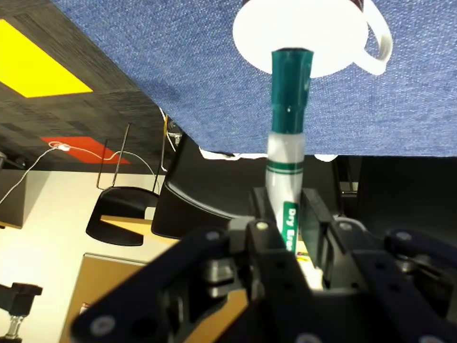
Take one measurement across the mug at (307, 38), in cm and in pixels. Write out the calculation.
Actual span ≈ 12.8 cm
Opposite edges: (233, 38), (392, 38)
Span in the image = 392 - 233 = 159 px
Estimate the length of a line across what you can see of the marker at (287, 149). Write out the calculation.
Actual span ≈ 1.7 cm
Opposite edges: (267, 147), (304, 151)
Span in the image = √((304 - 267)² + (151 - 147)²) = 37 px
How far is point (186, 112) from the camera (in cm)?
58.5
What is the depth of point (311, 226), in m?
0.141
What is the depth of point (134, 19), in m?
0.390
